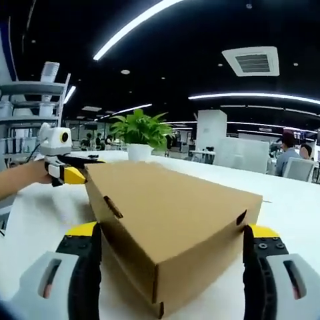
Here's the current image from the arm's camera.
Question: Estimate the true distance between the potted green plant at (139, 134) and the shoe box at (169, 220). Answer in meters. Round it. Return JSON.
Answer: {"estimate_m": 0.71}

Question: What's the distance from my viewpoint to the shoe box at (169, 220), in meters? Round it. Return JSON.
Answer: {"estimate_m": 0.09}

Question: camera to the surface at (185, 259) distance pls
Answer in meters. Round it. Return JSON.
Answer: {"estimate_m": 0.06}

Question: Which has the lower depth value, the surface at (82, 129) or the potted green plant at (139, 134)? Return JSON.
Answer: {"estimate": "potted green plant at (139, 134)"}

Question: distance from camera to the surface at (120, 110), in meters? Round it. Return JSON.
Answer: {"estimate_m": 5.28}

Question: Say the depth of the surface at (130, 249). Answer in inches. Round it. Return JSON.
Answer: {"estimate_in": 3}

